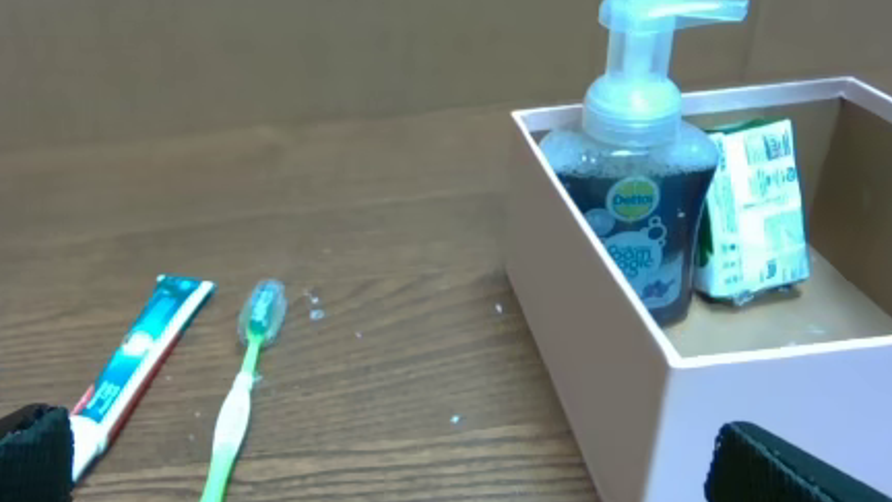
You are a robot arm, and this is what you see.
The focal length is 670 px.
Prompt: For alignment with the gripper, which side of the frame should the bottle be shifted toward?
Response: Left

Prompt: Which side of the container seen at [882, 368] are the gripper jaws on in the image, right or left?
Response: Left

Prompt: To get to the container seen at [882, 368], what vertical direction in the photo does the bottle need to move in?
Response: Down

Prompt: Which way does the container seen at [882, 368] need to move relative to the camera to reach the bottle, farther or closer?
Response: Farther

